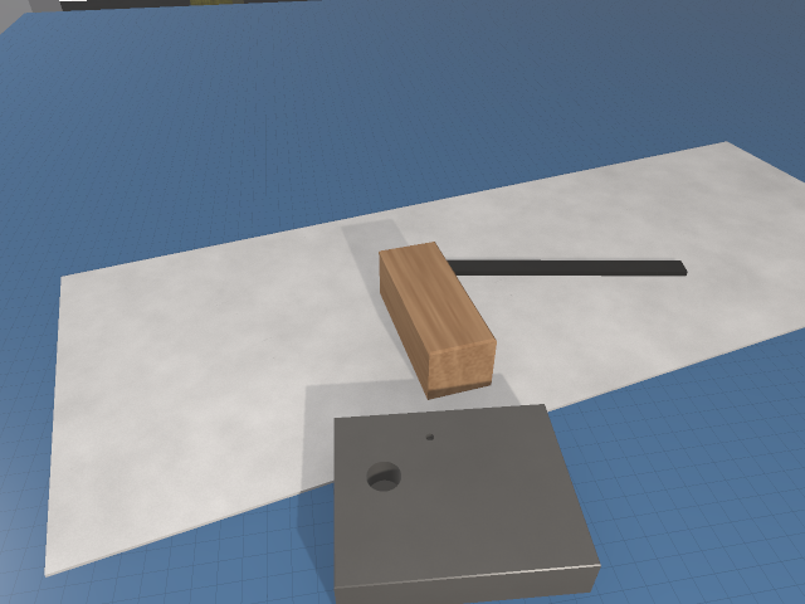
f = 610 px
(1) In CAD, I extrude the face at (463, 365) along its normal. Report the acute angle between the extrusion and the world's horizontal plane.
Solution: 0 deg
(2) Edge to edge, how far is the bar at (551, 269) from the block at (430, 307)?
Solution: 1.1 cm
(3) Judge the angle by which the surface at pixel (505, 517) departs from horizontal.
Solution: 0 deg
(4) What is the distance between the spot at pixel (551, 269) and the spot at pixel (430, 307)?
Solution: 12.7 cm
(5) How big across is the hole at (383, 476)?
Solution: 1.6 cm
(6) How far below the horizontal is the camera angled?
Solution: 39 deg
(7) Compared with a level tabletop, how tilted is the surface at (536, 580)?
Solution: 90 deg
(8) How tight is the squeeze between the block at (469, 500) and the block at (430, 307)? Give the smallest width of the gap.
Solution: 2.7 cm
